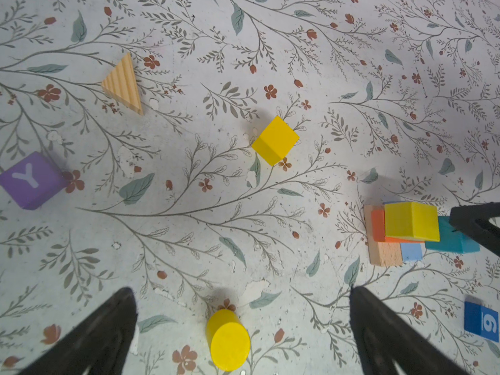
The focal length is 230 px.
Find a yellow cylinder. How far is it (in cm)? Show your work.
Pixel: (227, 335)
Edges: (208, 344), (248, 334)
Size in the image = √((248 − 208)² + (344 − 334)²) = 41 px
Actual size ≈ 3.0 cm
Distance = focal length × actual size ÷ size in the image = 230 × 3.0 ÷ 41 = 16.8 cm
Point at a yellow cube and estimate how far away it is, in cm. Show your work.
Pixel: (278, 138)
Edges: (262, 157), (289, 126)
Size in the image = √((289 − 262)² + (157 − 126)²) = 41 px
Actual size ≈ 3.8 cm
Distance = focal length × actual size ÷ size in the image = 230 × 3.8 ÷ 41 = 21.3 cm
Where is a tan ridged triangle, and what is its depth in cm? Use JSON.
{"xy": [119, 84], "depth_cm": 20.2}
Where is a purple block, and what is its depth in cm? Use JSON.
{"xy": [33, 180], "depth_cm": 17.0}
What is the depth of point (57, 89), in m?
0.20
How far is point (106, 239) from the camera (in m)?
0.19
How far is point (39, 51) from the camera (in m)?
0.20
